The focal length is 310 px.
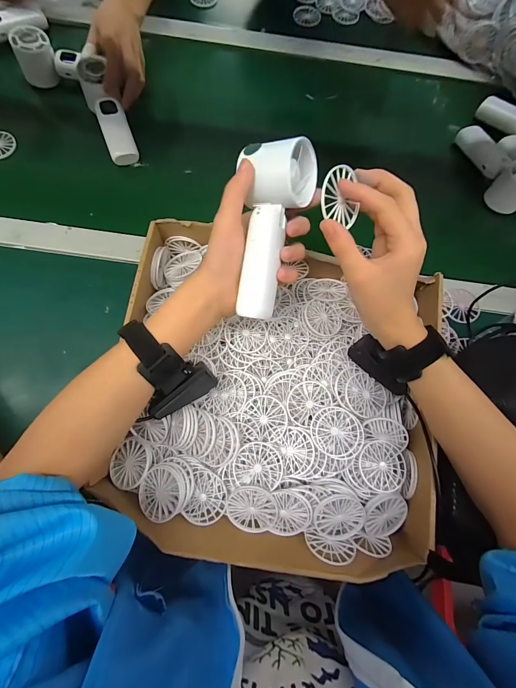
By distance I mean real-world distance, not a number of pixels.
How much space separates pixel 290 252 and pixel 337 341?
147 millimetres

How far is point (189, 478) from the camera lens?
326mm

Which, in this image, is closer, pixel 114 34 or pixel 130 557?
pixel 130 557

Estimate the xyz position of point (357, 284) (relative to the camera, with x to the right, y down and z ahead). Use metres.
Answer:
(0.084, -0.052, 0.267)

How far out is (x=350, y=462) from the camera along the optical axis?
0.339 meters

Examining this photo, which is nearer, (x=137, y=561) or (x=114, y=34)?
(x=137, y=561)

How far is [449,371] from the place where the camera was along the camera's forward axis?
0.282 meters

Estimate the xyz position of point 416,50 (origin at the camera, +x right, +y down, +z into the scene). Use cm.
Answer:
(30.0, -55.7, 57.9)

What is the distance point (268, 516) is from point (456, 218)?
0.614 metres

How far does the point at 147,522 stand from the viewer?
1.007ft

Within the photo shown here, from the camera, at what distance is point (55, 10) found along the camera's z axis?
0.529 m

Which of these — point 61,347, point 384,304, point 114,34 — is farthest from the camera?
point 114,34

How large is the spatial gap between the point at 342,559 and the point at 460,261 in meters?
0.584

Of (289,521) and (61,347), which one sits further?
(61,347)

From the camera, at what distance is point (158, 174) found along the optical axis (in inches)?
39.87

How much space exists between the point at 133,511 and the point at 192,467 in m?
0.067

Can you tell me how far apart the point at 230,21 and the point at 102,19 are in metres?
0.519

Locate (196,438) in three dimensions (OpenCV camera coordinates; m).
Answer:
(-0.066, 0.101, 0.340)

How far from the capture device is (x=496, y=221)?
529mm

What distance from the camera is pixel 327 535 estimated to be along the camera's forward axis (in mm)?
330

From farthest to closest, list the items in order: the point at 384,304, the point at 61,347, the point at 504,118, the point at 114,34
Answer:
the point at 504,118
the point at 114,34
the point at 61,347
the point at 384,304

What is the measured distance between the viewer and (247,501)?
0.318m

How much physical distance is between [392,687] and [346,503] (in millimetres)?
130
